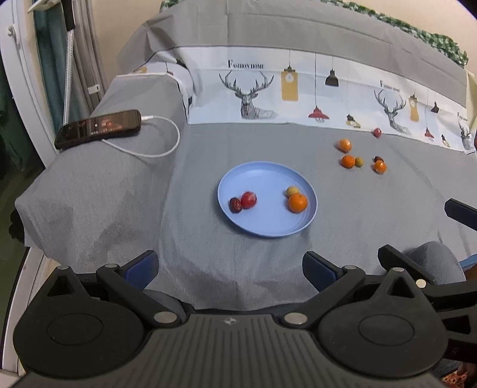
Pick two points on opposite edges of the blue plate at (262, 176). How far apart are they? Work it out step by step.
Real size ~ 19.9 cm
Opposite edges: (217, 188), (316, 211)
Size in the image = sqrt((316 - 217)**2 + (211 - 188)**2) = 102 px
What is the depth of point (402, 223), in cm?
40.4
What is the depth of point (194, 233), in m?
0.397
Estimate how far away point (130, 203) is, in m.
0.292
